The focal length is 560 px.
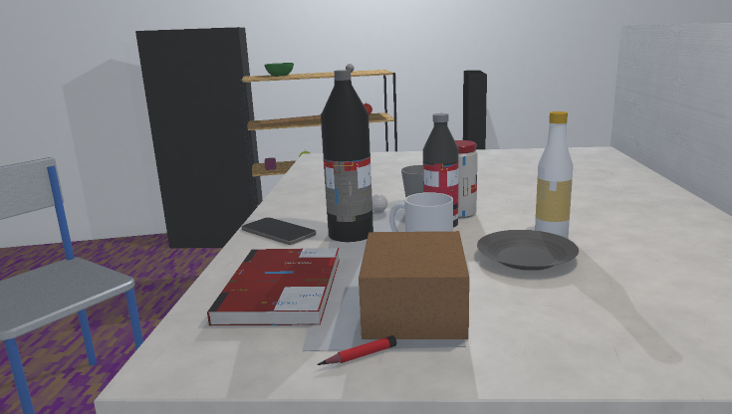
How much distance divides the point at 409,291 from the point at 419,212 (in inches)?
9.53

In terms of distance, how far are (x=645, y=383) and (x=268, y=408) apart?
413mm

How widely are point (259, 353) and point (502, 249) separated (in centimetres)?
47.5

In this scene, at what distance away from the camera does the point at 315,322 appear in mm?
762

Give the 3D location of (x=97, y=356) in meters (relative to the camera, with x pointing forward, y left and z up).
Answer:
(2.343, 1.109, -0.619)

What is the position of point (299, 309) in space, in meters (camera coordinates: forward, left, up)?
(0.761, 0.090, -0.138)

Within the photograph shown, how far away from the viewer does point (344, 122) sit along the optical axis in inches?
38.72

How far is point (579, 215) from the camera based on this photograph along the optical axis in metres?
1.142

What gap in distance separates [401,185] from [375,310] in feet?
2.426

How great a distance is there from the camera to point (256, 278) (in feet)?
2.830

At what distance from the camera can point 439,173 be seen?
1.062 meters

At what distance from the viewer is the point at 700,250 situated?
0.945m

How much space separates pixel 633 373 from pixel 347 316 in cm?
36.3

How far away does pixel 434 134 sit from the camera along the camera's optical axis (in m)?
1.059

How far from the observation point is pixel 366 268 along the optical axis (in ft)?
2.356

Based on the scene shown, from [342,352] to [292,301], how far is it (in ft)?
0.474

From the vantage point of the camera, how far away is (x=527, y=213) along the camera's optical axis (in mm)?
1168

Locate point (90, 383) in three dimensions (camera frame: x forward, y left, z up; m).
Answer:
(2.163, 1.050, -0.673)
